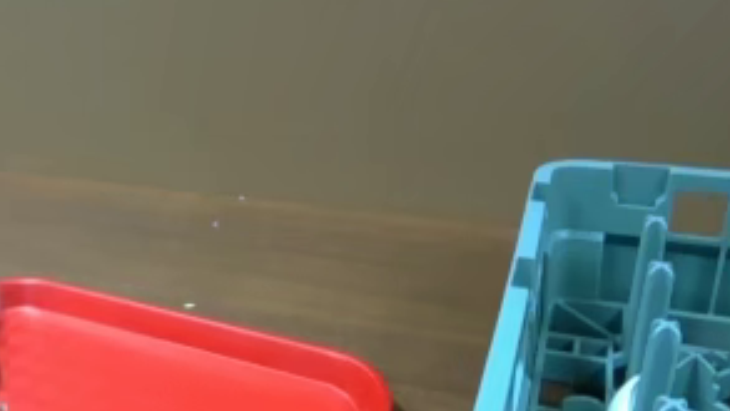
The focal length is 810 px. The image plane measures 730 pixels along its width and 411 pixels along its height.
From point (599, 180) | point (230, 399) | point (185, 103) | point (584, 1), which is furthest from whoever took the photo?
point (185, 103)

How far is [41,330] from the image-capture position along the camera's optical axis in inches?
19.05

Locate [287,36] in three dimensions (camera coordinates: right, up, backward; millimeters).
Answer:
(-62, 131, -633)

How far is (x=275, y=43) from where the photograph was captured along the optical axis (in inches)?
25.14

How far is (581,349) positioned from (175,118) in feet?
1.30

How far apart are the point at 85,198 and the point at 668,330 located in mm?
526

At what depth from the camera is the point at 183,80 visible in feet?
2.20

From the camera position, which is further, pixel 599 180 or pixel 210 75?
pixel 210 75

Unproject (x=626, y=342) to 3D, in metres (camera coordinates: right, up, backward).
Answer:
(0.137, -0.073, -0.443)

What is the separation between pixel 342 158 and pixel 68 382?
0.30 metres

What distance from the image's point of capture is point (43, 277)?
554 millimetres

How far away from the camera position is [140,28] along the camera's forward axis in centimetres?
66.3

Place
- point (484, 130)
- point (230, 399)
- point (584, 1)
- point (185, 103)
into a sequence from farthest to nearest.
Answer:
point (185, 103)
point (484, 130)
point (584, 1)
point (230, 399)

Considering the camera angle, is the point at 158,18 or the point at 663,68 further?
the point at 158,18

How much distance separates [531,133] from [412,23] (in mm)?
119

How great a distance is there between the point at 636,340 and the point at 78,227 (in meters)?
0.44

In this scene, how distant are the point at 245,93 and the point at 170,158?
98 mm

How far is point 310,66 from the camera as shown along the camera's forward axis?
2.095 feet

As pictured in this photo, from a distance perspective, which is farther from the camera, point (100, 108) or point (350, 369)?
point (100, 108)

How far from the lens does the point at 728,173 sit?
450 mm

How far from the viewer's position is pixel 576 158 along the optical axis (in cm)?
61.1

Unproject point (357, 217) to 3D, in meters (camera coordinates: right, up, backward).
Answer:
(-0.008, -0.011, -0.653)

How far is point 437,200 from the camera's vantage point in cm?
65.2
